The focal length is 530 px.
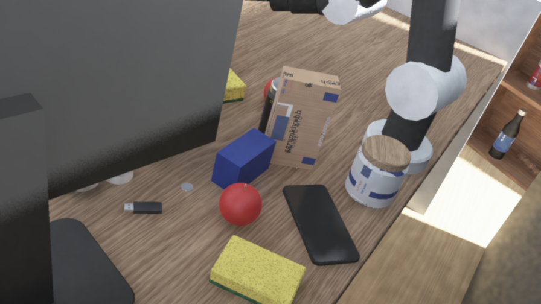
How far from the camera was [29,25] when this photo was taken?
0.413 meters

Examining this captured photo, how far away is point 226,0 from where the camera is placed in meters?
0.539

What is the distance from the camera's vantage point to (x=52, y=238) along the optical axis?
2.187 feet

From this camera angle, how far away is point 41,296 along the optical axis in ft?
1.901

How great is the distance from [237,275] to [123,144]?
22.4cm

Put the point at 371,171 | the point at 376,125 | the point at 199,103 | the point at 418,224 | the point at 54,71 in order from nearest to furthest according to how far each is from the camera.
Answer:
the point at 54,71, the point at 199,103, the point at 371,171, the point at 376,125, the point at 418,224

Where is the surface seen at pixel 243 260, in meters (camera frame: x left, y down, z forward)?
(0.036, 0.140, 0.686)

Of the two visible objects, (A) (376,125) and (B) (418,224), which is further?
(B) (418,224)

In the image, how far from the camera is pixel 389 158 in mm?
814

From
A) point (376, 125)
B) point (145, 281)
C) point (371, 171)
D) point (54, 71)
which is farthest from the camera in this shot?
point (376, 125)

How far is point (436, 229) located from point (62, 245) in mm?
1403

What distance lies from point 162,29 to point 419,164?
584 mm

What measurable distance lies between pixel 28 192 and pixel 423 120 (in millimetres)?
650

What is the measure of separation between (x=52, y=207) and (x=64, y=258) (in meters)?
0.100

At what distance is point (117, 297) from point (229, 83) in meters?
0.486

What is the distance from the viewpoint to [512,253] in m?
1.207

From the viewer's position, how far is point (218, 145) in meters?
0.900

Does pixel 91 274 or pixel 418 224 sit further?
pixel 418 224

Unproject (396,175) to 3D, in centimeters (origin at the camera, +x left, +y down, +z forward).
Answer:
(-19.4, 3.6, 81.6)

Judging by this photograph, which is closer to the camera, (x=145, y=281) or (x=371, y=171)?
(x=145, y=281)

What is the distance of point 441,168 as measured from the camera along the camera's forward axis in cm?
171.4

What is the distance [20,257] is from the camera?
20.49 inches

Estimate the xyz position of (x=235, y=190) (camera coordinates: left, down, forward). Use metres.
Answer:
(0.048, 0.054, 0.740)
